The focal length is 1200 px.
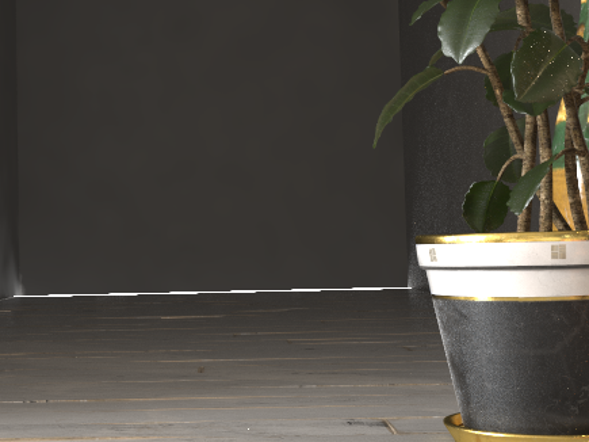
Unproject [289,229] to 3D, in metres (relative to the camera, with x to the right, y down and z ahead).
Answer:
(-0.04, 0.06, 8.18)

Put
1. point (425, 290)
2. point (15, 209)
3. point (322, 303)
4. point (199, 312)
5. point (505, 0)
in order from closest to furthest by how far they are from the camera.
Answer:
point (505, 0), point (199, 312), point (322, 303), point (425, 290), point (15, 209)

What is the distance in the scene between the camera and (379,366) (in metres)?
2.85

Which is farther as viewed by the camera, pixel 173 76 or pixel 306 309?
pixel 173 76

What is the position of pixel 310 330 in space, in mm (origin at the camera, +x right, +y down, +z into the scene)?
(53, 371, 4128)

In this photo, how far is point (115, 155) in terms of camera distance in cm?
813

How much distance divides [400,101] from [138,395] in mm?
871

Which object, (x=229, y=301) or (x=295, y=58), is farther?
(x=295, y=58)

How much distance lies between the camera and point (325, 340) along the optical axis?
3.65 m

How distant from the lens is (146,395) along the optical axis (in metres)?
2.34

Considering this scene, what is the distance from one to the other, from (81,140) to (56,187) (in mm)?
370

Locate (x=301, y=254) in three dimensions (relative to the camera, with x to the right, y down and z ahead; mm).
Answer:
(42, 223, 8177)

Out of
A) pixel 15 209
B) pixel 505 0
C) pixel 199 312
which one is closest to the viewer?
pixel 505 0

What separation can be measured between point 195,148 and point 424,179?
168cm

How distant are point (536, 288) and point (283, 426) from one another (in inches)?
20.2

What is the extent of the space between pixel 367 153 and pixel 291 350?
497 centimetres

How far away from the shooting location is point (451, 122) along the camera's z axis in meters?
6.41

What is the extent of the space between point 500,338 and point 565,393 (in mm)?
109

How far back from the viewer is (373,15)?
8238 mm

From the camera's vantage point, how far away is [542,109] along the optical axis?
1.67m

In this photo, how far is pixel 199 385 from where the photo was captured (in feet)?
8.20

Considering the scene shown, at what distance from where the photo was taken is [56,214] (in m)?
8.10

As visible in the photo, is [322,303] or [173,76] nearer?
[322,303]
